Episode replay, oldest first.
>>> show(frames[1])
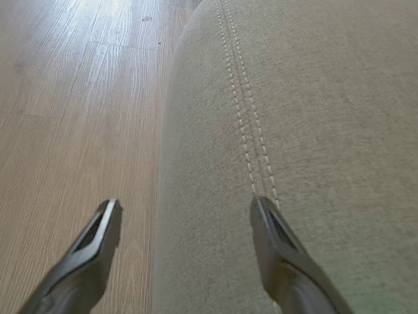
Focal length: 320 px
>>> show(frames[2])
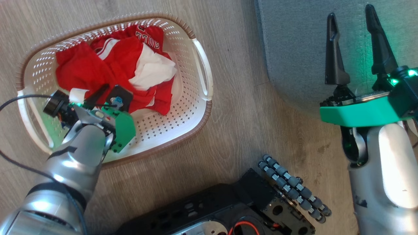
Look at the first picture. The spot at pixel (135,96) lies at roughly 69.3 centimeters from the camera.
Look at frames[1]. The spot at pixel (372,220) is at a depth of 12.6 centimeters.
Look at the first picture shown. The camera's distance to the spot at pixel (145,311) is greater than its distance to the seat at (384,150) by 25.9 centimeters.
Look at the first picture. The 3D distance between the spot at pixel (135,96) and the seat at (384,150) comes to 60.6 centimeters.
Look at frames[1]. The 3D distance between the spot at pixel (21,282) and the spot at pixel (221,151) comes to 37.3 centimeters.
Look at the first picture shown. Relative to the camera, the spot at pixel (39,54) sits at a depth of 72.8 centimeters.
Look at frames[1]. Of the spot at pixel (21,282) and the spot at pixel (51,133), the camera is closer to the spot at pixel (21,282).
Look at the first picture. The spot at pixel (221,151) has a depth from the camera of 17.5 centimeters.
